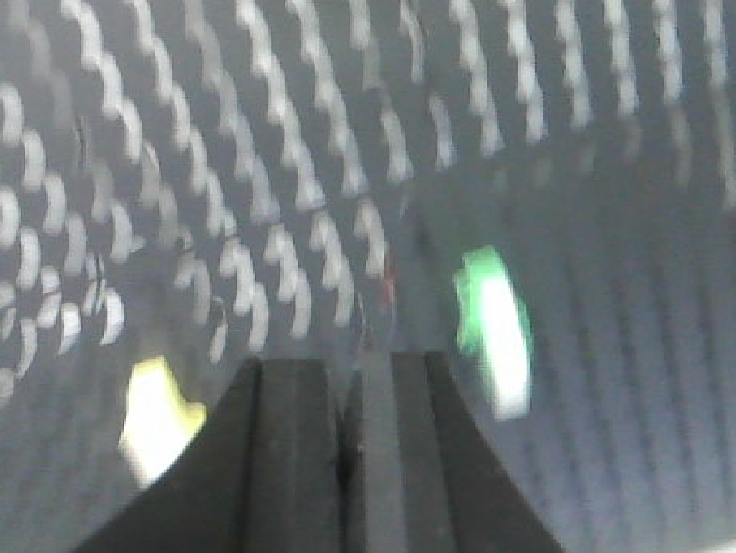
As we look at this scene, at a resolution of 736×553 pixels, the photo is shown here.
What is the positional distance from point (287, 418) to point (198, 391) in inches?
8.44

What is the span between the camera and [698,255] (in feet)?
1.016

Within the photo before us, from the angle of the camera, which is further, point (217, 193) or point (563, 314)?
point (563, 314)

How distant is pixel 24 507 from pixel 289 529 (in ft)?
0.908

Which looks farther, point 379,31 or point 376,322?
point 376,322

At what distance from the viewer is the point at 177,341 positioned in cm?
29.2

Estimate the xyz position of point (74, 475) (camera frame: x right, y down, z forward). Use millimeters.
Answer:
(-115, 78, 314)

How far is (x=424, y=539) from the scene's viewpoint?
0.077m

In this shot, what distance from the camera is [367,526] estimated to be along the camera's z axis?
0.261 ft

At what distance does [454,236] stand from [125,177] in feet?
0.391

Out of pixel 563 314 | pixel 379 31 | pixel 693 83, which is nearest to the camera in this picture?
pixel 379 31

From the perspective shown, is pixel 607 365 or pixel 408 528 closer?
pixel 408 528

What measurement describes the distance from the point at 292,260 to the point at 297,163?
0.037 m

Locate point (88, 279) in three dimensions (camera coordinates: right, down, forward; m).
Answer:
(-0.099, 0.001, 0.276)

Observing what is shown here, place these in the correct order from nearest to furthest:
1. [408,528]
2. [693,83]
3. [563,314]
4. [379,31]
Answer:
[408,528] → [379,31] → [693,83] → [563,314]

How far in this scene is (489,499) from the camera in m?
0.082

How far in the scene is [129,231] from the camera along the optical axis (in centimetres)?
27.1

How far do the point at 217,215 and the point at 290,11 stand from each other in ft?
0.246

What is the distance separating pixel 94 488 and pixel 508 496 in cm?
27.2

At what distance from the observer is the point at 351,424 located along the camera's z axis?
0.327 feet

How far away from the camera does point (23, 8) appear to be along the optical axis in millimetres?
234

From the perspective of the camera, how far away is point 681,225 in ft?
0.991

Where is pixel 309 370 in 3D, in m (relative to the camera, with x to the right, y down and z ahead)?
(-0.008, 0.013, 0.107)
